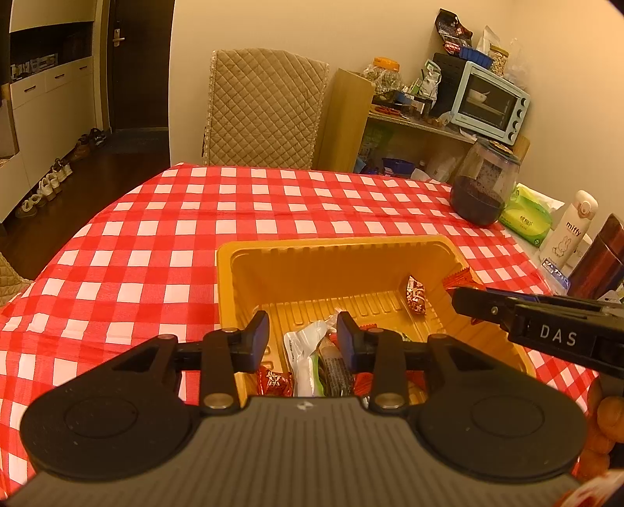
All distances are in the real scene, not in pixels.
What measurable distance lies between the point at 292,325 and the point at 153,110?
2.963 meters

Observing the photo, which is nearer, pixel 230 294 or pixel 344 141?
pixel 230 294

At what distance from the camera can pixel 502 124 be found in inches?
41.92

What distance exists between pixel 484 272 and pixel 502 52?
1163 mm

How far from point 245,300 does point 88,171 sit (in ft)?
7.846

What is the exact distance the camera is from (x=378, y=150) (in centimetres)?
136.3

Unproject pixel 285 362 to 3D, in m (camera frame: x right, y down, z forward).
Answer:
(-0.017, 0.107, 0.252)

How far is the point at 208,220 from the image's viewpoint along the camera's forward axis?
388 mm

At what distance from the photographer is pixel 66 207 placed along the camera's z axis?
1.477 meters

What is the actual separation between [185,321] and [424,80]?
133.0 cm

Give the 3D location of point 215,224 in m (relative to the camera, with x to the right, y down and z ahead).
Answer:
(-0.120, -0.029, 0.383)

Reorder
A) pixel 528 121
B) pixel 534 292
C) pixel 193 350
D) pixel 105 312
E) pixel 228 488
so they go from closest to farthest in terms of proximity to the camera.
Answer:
pixel 228 488 < pixel 193 350 < pixel 105 312 < pixel 534 292 < pixel 528 121

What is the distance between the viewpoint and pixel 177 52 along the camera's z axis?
3.100 feet

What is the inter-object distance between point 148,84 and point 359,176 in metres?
2.719

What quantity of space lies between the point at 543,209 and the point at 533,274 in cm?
20.3

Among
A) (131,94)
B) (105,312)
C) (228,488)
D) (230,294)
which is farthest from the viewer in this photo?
(131,94)

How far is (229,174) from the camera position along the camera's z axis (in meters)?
0.502

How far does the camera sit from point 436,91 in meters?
1.054

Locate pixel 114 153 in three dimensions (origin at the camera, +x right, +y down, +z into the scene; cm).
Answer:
(-168.2, -82.5, 209.2)

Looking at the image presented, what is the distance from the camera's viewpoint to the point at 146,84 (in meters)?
2.216

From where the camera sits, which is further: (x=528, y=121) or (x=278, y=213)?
(x=528, y=121)

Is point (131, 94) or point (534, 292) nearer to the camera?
point (534, 292)

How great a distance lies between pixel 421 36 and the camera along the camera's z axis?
1025mm
